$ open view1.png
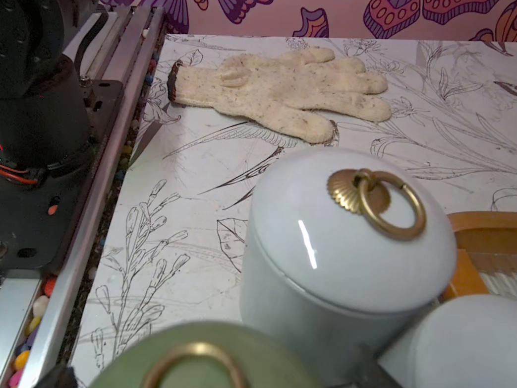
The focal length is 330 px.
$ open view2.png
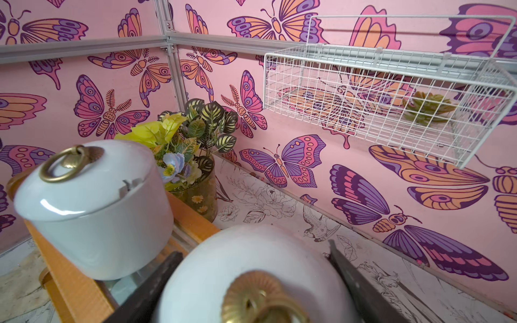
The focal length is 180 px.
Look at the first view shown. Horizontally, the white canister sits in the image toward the right.
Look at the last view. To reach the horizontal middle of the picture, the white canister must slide right.
